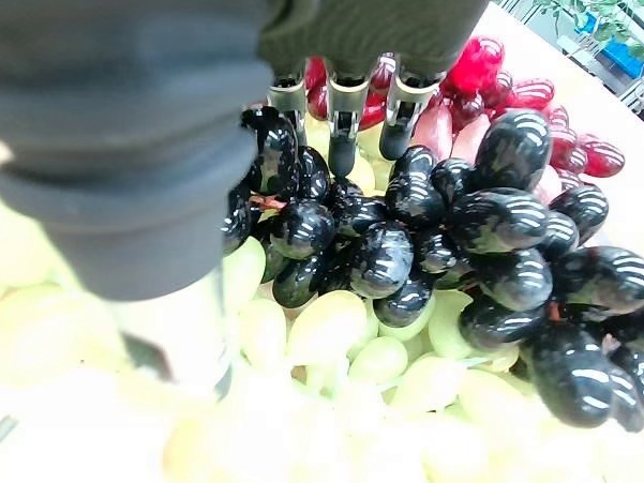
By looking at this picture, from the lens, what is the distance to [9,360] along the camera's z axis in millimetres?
86

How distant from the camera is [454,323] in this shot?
0.125 metres

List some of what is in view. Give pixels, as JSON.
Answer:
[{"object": "black grapes", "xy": [424, 240]}]

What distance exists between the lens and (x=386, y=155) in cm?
15.7

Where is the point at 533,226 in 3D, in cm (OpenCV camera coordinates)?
(5.9, -0.4, 9.9)

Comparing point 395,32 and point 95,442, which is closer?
point 395,32

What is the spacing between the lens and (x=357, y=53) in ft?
0.232

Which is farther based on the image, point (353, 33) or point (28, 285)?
point (28, 285)

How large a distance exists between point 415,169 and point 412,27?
0.080 meters

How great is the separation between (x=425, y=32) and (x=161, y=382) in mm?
91

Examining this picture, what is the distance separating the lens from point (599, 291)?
10.5cm

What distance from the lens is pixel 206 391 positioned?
8.1 centimetres

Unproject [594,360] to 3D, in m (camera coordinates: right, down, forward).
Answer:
(0.080, 0.035, 0.104)

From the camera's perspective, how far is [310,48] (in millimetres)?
66

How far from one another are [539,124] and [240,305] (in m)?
0.113

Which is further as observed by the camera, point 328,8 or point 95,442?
point 95,442

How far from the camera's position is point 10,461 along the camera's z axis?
10.6 centimetres

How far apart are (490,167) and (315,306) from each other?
7.7 centimetres
